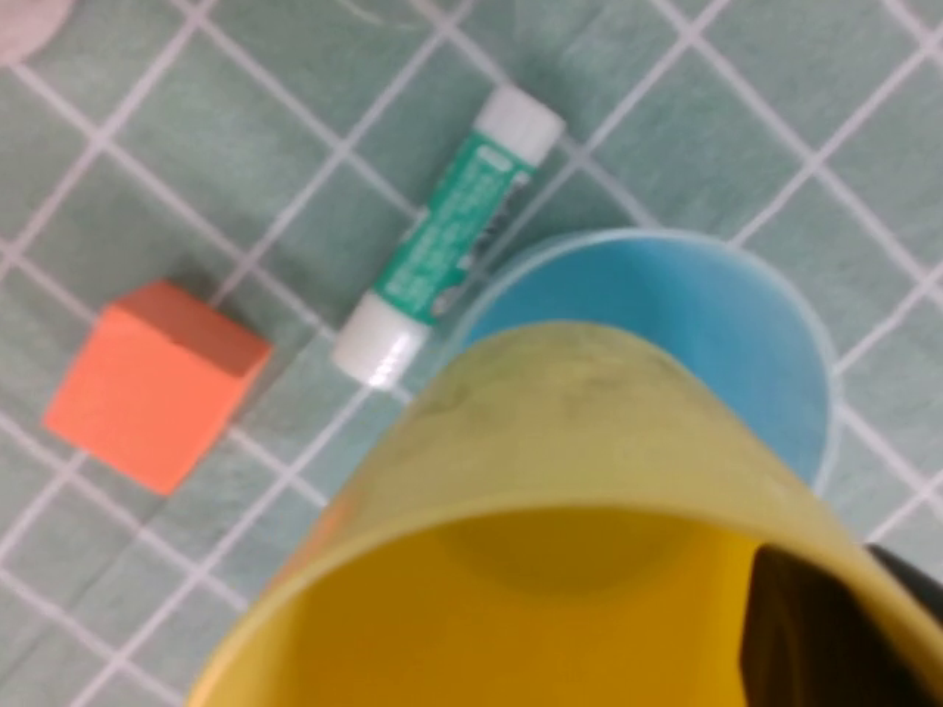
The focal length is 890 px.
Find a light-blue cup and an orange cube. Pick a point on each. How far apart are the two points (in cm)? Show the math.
Light-blue cup: at (705, 301), depth: about 26.7 cm
Orange cube: at (155, 383), depth: about 23.1 cm
Offset in the image plane: about 15.4 cm
Depth offset = 26.7 - 23.1 = 3.6 cm
Straight-line distance = sqrt(offset in the image plane^2 + depth offset^2) = sqrt(15.4^2 + 3.6^2) = 15.8 cm
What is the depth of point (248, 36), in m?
0.244
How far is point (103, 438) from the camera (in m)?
0.232
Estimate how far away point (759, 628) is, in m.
0.109
